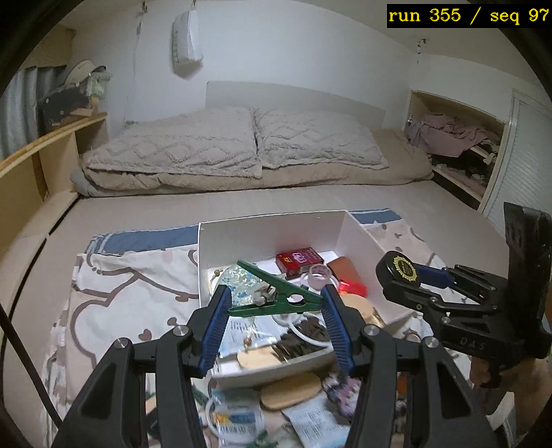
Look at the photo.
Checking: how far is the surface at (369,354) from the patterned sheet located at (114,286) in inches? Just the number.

17.5

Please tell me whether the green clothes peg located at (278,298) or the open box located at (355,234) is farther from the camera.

open box

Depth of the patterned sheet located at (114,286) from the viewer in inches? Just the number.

12.8

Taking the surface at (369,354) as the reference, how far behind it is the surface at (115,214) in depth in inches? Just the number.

18.6

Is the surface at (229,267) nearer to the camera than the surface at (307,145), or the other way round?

surface at (229,267)

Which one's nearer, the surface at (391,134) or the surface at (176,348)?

surface at (176,348)

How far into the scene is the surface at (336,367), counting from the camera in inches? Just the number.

9.6

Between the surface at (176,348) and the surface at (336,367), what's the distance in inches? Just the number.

10.2

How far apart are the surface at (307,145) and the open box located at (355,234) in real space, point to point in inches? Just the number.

21.7

